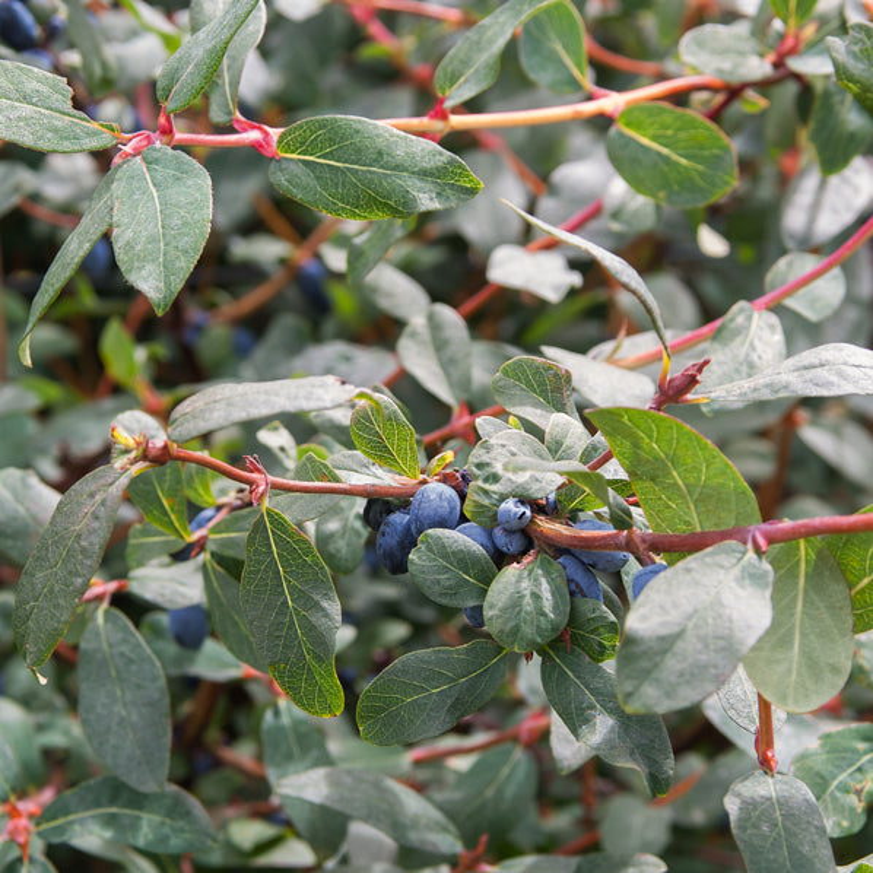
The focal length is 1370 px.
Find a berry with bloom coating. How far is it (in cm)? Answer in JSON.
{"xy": [434, 507], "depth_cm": 29.2}
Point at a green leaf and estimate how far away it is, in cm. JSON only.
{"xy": [292, 612], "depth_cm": 29.3}
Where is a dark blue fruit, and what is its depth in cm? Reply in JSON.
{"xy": [394, 542], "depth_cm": 30.1}
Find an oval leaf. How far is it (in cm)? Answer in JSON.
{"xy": [367, 170], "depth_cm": 30.2}
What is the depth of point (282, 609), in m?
0.294
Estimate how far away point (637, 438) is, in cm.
27.2
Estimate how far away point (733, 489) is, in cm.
27.1
